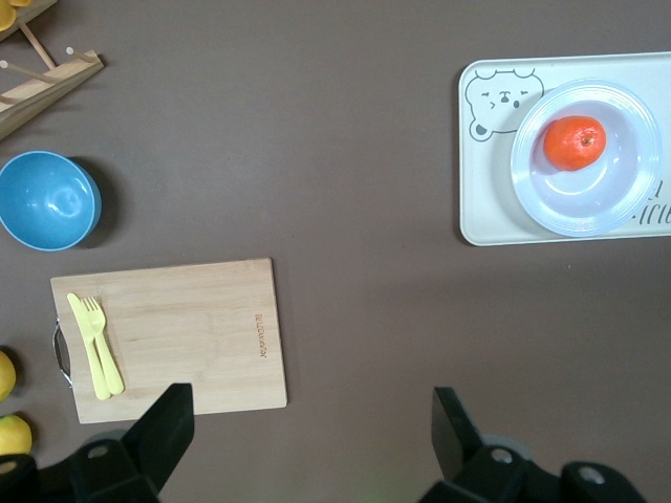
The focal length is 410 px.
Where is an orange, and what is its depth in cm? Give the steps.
Location: (574, 144)
Endpoints: (574, 115), (574, 170)
Size in the image = 170 - 115 = 55 px
Physical size ≈ 7.4 cm
Depth = focal length × physical size / size in the image = 410 × 7.4 / 55 = 55.2 cm
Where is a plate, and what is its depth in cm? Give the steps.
Location: (588, 201)
Endpoints: (529, 215), (642, 102)
Size in the image = √((642 - 529)² + (215 - 102)²) = 160 px
Physical size ≈ 22.4 cm
Depth = focal length × physical size / size in the image = 410 × 22.4 / 160 = 57.4 cm
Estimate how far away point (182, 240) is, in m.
0.610
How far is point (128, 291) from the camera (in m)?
0.607
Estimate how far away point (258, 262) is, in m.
0.604
